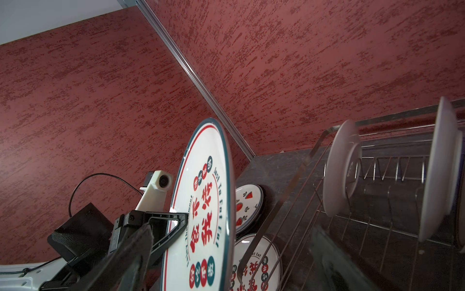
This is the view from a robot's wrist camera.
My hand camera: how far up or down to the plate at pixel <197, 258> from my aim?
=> Down: 0.082 meters.
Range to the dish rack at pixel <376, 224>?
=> Around 0.300 meters.
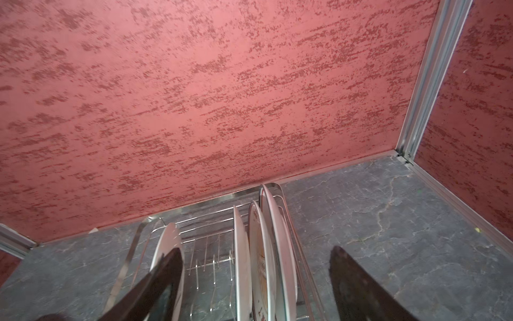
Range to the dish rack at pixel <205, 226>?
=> Around 0.467 meters.
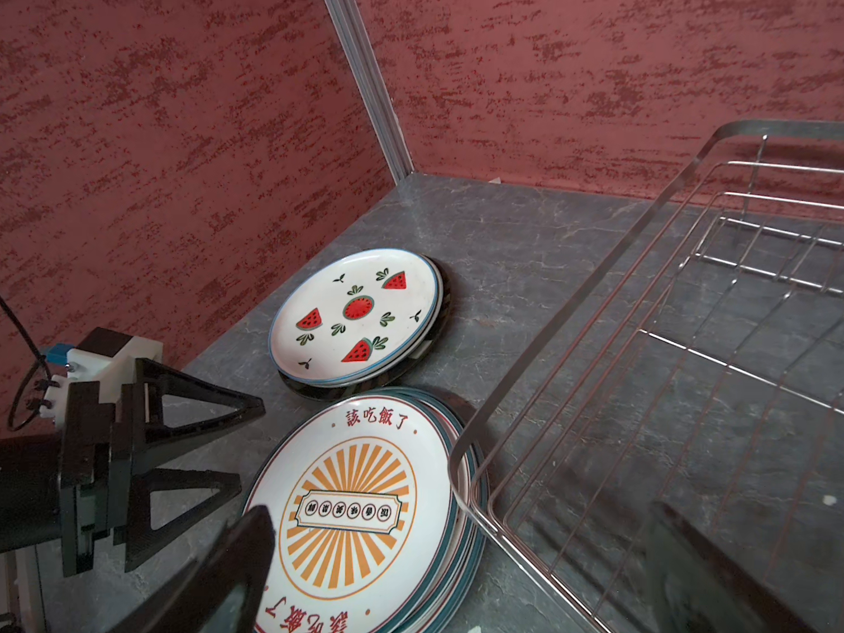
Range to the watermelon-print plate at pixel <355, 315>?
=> Around 0.455 meters.
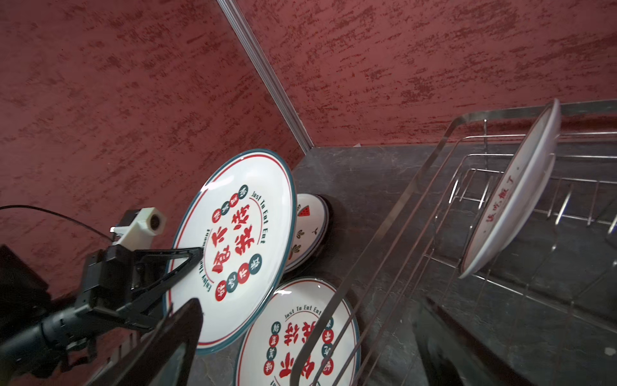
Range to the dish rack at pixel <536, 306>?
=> Around 0.228 meters.
